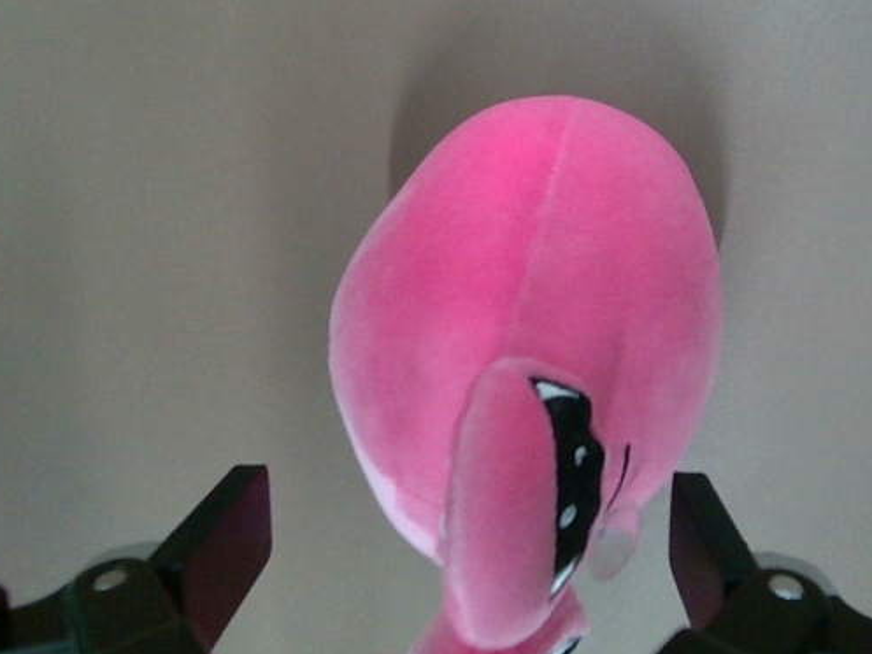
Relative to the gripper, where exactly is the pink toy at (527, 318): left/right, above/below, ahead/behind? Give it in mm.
14 millimetres to the right, 46 millimetres up, 13 millimetres forward
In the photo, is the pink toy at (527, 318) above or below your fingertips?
above
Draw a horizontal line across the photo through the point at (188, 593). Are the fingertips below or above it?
above
